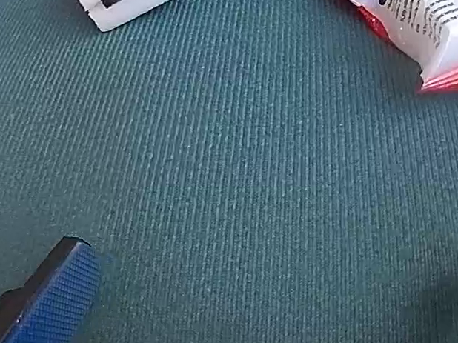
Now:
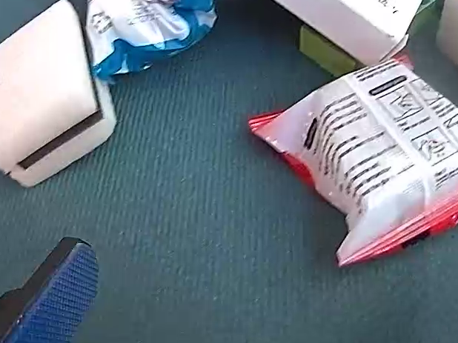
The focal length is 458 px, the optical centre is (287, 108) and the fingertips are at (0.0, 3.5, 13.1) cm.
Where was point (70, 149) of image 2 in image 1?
out of view
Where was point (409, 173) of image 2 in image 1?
out of view
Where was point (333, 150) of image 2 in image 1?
out of view
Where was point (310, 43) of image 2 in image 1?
out of view
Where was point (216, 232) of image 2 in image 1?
[297, 70]
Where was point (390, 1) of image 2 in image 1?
out of view
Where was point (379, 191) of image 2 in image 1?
[456, 22]
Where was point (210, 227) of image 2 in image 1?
[292, 66]
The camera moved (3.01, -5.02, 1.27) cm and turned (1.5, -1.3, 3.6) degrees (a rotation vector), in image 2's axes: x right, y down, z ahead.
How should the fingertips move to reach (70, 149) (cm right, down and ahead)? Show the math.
Match in image 1: out of view, so can't triangulate
Depth ≈ 14.9 cm
Right of the camera ≈ -7.7 cm
Down from the camera ≈ 1.5 cm
From the fingertips = (right, down, depth) - fingertips = (-7.7, 1.5, 14.9) - (0.0, 3.5, 13.1) = (-7.7, -2.0, 1.8) cm
Between the fingers? no
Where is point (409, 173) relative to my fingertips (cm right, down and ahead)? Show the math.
Match in image 1: out of view, so can't triangulate
Depth ≈ 12.7 cm
Right of the camera ≈ 3.5 cm
Down from the camera ≈ 1.9 cm
From the fingertips = (right, down, depth) - fingertips = (3.5, 1.9, 12.7) - (0.0, 3.5, 13.1) = (3.5, -1.6, -0.4) cm
Between the fingers? maybe
